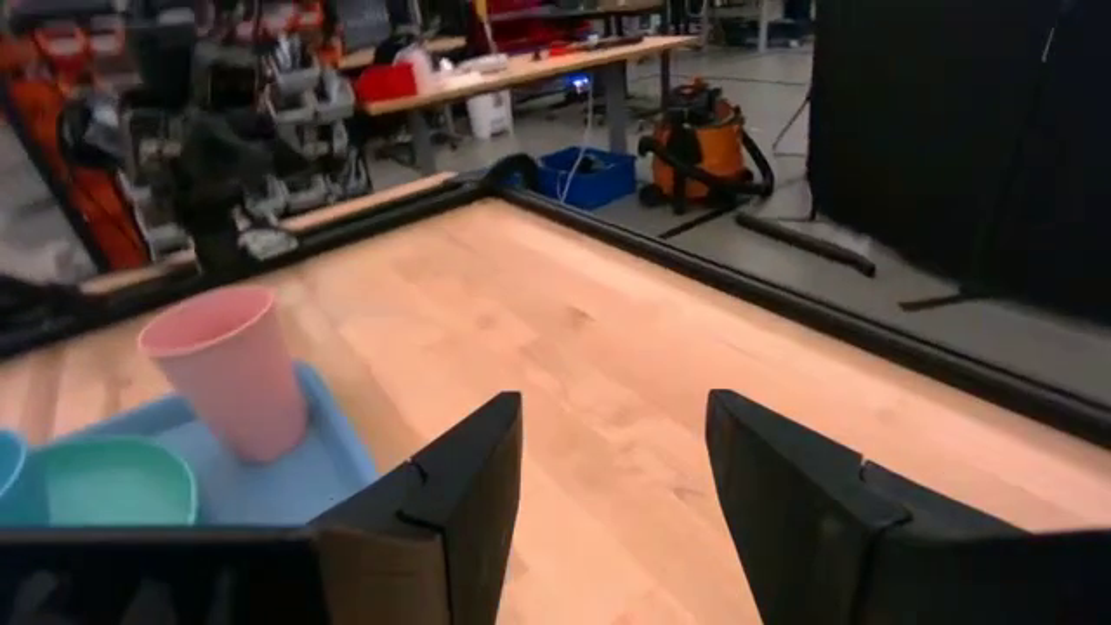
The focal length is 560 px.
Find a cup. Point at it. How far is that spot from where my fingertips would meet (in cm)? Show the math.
Where the fingertips would meet: at (612, 411), depth ≈ 10.9 cm
Cup: at (214, 344), depth ≈ 33.0 cm
Forward = object depth − fingertip depth = 33.0 − 10.9 = 22.1 cm
Right of the fingertips ≈ -21.5 cm
Down from the fingertips ≈ -0.1 cm
Straight-line distance = √(forward² + right² + down²) = √(22.1² + (-21.5)² + (-0.1)²) = 30.8 cm
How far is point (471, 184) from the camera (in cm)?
85.1
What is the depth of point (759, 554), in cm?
8.3
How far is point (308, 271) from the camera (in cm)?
67.9
